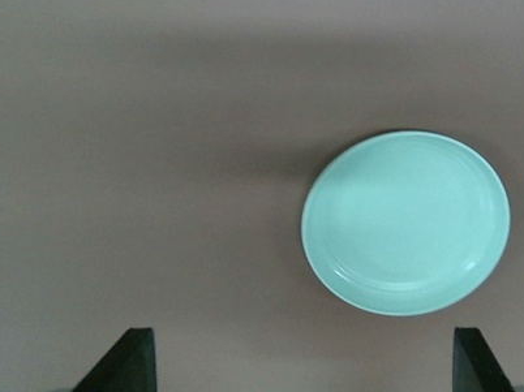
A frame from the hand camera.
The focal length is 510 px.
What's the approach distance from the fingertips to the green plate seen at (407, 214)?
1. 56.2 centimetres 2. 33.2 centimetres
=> 2.
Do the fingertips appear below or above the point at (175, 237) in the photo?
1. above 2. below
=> 2.
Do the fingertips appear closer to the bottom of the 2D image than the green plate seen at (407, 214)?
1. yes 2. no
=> 1.
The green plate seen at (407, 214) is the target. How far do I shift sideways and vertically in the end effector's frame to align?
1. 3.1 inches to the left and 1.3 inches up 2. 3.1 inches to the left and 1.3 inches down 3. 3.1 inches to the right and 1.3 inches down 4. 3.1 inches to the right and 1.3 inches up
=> 3.
